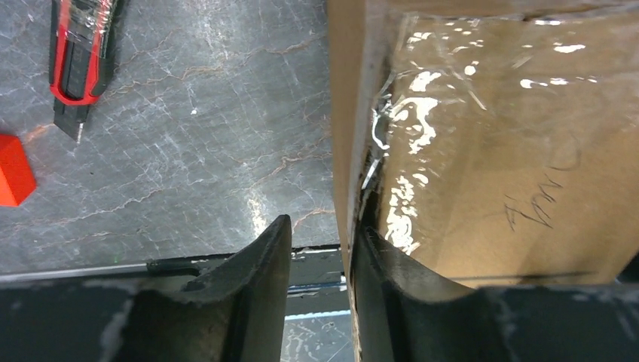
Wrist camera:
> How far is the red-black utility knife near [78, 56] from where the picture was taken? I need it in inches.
8.0in
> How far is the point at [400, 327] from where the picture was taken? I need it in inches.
2.4in
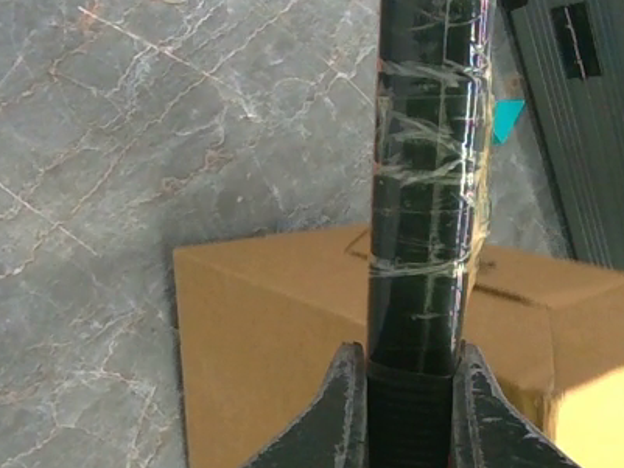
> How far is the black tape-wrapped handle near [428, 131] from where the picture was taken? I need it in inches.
4.1in
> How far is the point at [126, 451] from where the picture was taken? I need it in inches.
11.5in
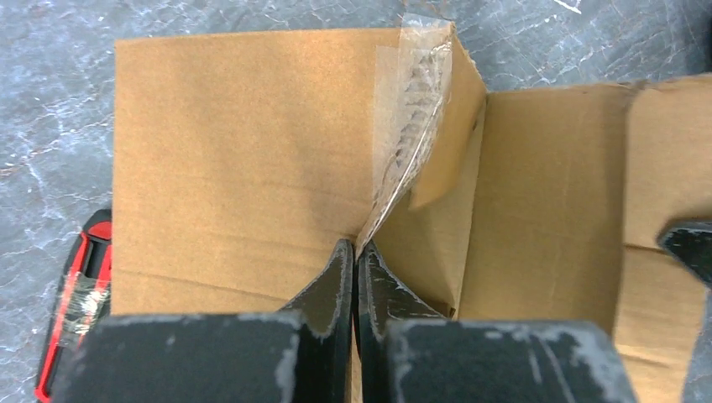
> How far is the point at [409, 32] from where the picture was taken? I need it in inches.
4.3in
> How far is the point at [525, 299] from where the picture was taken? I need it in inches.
7.1in
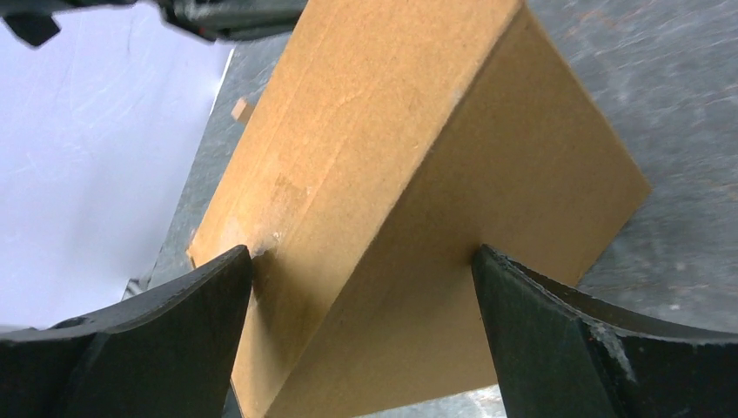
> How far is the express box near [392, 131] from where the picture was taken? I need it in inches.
4.5in
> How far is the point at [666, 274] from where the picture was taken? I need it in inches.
8.7in
